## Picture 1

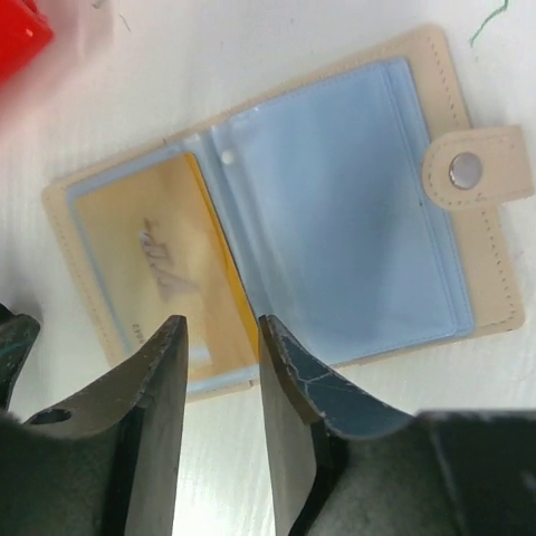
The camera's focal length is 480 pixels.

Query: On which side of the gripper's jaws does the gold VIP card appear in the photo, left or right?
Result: Left
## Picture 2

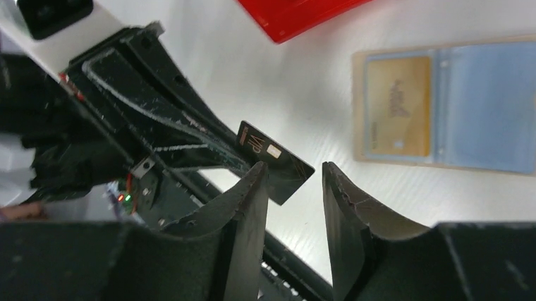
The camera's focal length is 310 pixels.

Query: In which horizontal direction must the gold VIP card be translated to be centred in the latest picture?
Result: Left
